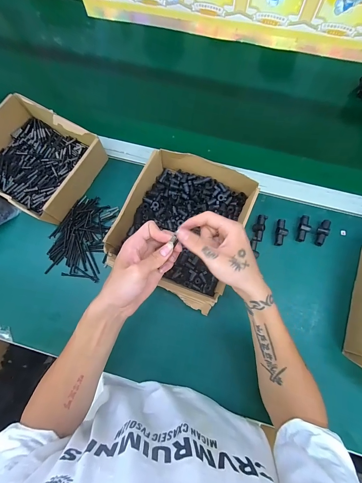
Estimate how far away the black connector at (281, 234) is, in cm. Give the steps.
Endpoints: (283, 219), (279, 246)
Actual span ~ 5.2 cm
Apparent span = sqrt((283 - 279)**2 + (246 - 219)**2) = 27 px
Focal length ~ 240 px
Depth = focal length * actual span / apparent span = 240 * 5.2 / 27 = 46.2 cm
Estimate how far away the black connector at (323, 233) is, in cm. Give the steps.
Endpoints: (328, 220), (316, 245)
Actual span ~ 5.3 cm
Apparent span = sqrt((328 - 316)**2 + (245 - 220)**2) = 28 px
Depth = focal length * actual span / apparent span = 240 * 5.3 / 28 = 45.4 cm
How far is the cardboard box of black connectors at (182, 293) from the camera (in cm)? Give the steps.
Endpoints: (223, 165), (160, 287)
Actual span ~ 25.0 cm
Apparent span = sqrt((223 - 160)**2 + (287 - 165)**2) = 137 px
Depth = focal length * actual span / apparent span = 240 * 25.0 / 137 = 43.8 cm
